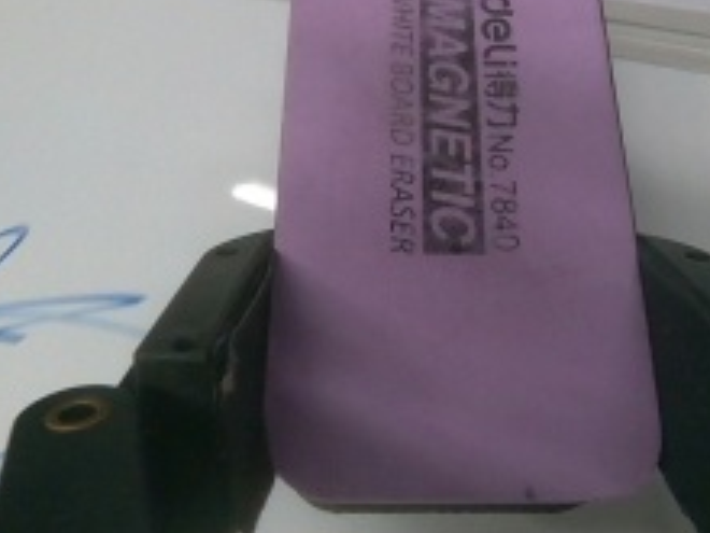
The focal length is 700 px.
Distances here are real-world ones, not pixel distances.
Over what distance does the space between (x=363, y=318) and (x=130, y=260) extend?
11.5cm

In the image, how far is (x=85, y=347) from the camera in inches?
7.16

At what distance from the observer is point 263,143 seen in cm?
19.4

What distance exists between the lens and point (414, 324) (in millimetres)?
91

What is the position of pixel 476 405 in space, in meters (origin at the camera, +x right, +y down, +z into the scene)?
(0.015, 0.017, 0.088)

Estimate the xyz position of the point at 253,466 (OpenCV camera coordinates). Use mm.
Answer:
(-12, 24, 84)

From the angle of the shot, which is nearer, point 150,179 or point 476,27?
point 476,27

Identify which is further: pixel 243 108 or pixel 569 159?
pixel 243 108

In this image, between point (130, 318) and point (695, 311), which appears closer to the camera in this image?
point (695, 311)

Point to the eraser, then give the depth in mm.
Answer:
[450, 188], 96 mm

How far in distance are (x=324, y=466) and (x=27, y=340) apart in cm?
12.9

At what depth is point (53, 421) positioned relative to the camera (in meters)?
0.069

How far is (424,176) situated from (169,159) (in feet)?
0.402

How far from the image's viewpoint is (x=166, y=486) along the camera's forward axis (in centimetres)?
7.4

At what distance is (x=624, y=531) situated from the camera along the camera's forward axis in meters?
0.133

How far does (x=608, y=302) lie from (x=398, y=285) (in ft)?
0.090

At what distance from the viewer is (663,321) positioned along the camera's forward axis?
8.6cm

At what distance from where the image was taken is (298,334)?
9.3 centimetres
